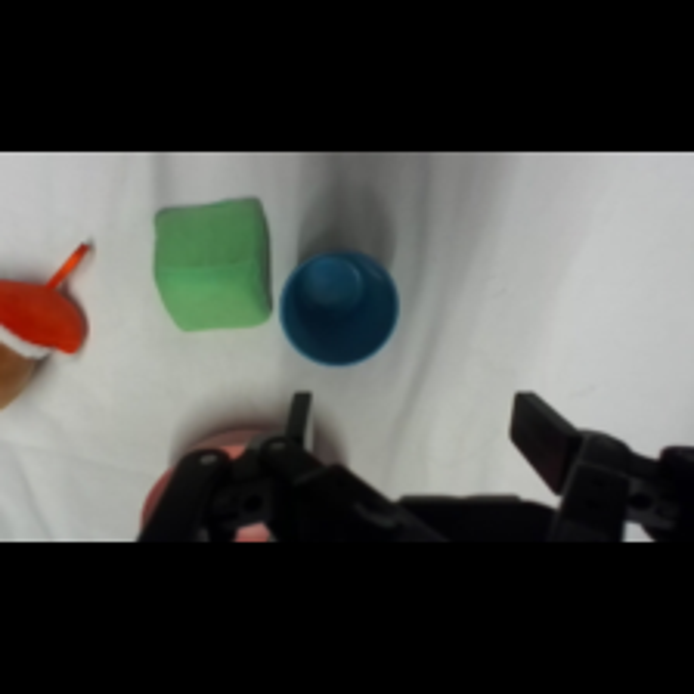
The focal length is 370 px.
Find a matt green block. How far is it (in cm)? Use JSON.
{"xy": [212, 264], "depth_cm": 27.0}
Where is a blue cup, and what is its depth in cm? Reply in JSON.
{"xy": [339, 308], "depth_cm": 32.7}
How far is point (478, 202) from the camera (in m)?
0.311
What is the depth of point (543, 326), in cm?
35.4
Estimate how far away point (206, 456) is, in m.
0.102
